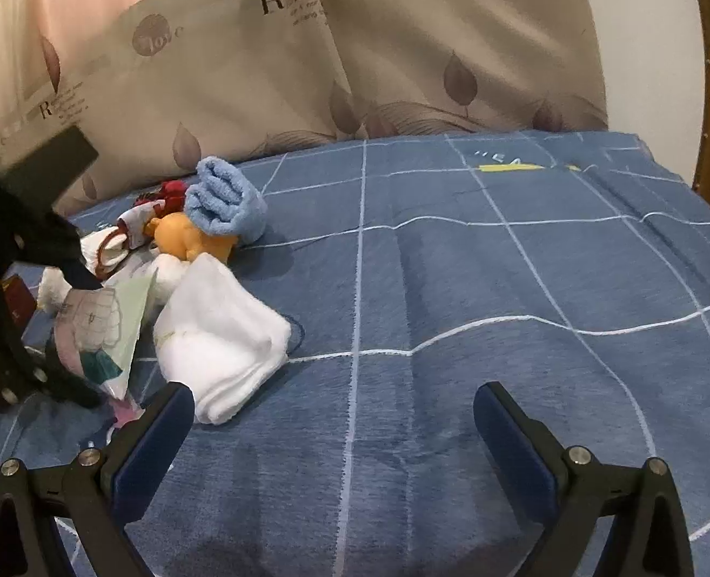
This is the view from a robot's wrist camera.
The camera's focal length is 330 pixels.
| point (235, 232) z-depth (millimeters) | 213 |
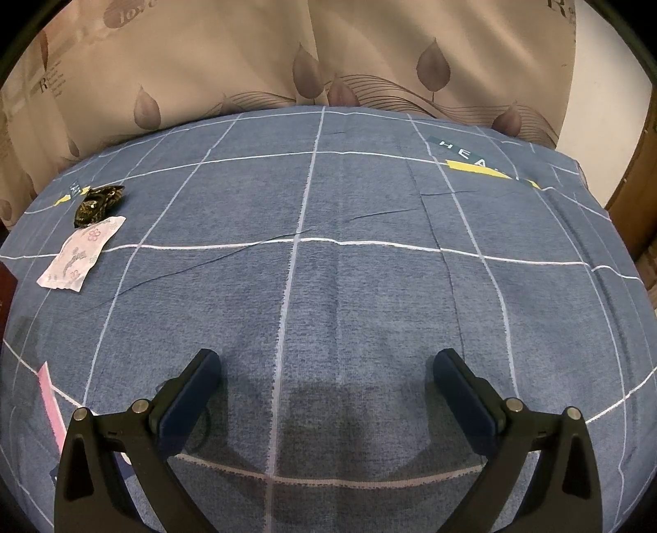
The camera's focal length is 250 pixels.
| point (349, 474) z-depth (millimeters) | 79 |
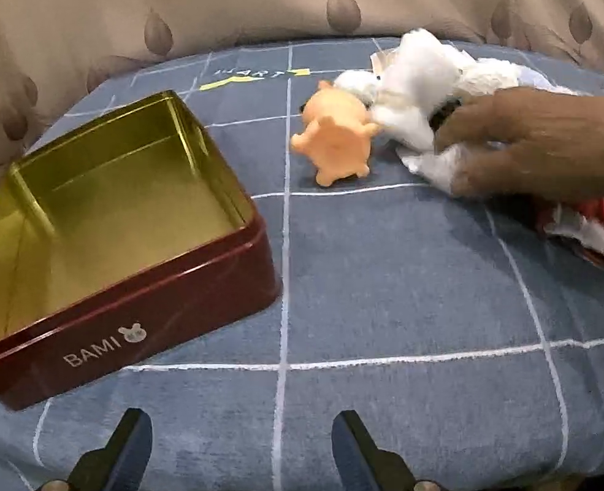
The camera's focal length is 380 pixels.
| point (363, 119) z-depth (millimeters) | 244 |
